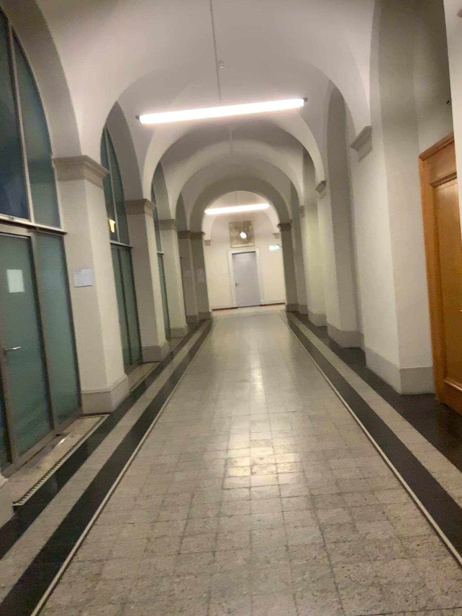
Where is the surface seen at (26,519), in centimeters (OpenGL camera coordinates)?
(-135, -145, -341)

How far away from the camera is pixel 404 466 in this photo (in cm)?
368

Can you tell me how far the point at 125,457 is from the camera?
14.4ft

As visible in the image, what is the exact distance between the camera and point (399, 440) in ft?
13.8

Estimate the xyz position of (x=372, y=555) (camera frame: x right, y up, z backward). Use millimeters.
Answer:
(730, -1300, -2623)

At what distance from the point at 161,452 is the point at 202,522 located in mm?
1350

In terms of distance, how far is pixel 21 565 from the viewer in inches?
113

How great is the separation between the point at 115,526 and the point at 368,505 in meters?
1.57

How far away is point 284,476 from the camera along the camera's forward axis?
3715mm

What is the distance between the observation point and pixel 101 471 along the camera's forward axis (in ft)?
13.6

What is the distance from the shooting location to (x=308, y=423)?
4.85 m

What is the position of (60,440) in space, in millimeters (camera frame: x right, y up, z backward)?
(-1617, -1324, -4891)

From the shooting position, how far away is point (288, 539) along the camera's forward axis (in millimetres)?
2857

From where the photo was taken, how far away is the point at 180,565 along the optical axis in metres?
2.70

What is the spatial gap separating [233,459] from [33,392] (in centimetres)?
208

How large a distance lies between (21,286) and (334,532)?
354cm
